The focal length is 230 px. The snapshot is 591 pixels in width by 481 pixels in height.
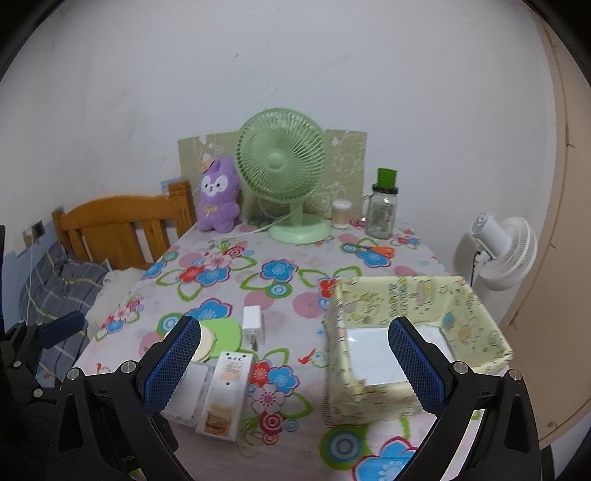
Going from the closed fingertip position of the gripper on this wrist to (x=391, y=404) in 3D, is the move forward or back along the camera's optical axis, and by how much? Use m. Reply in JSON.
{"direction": "forward", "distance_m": 0.023}

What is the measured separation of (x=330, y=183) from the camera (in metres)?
0.671

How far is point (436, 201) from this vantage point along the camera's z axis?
0.667 meters

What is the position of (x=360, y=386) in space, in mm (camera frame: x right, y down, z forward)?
(51, 102, 148)

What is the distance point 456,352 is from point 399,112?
0.648 metres

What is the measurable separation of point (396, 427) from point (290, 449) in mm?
119

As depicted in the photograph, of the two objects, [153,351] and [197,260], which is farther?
[197,260]

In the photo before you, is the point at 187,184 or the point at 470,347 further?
the point at 187,184

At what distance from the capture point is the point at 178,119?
572 mm

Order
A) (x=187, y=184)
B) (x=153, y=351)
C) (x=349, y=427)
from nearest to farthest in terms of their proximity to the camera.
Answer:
(x=153, y=351), (x=349, y=427), (x=187, y=184)

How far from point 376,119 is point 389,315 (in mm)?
563

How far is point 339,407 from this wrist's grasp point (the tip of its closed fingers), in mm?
118

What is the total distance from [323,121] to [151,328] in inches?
26.02

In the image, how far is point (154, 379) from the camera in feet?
0.202

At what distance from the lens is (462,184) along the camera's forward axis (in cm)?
62.5

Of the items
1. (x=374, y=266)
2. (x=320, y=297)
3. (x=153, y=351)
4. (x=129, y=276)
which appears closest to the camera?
(x=153, y=351)

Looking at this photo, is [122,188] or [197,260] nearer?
[197,260]

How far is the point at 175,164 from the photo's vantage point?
0.649 meters

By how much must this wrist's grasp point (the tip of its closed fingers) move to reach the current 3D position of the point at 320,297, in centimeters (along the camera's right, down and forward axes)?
(4.6, 4.0, 26.3)

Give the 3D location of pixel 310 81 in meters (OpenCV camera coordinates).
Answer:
(0.048, -0.495, 0.517)

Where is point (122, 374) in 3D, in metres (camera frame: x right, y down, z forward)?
(-0.062, 0.044, 0.057)

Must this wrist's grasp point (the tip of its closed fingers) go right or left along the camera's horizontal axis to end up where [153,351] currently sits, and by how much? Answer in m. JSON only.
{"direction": "left", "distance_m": 0.058}

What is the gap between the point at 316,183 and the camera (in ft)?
1.556

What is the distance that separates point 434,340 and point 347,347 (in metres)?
0.195

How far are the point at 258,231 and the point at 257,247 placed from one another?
0.093 meters

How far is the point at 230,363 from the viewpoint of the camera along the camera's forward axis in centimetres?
25.2

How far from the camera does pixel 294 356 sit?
0.940ft
